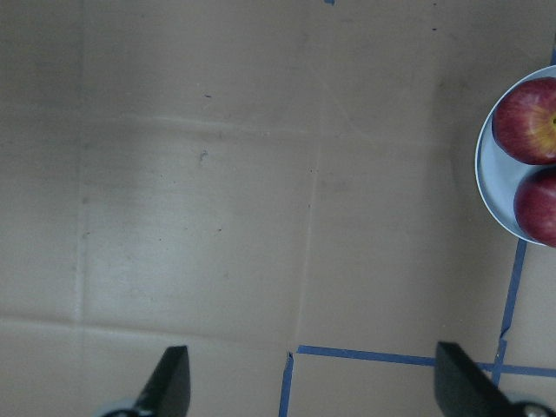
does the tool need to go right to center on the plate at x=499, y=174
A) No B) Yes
B
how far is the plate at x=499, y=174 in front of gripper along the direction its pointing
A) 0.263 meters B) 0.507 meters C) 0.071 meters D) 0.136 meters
A
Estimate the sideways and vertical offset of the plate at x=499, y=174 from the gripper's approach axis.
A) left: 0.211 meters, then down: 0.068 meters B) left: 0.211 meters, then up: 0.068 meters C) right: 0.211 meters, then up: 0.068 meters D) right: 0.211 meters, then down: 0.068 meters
C
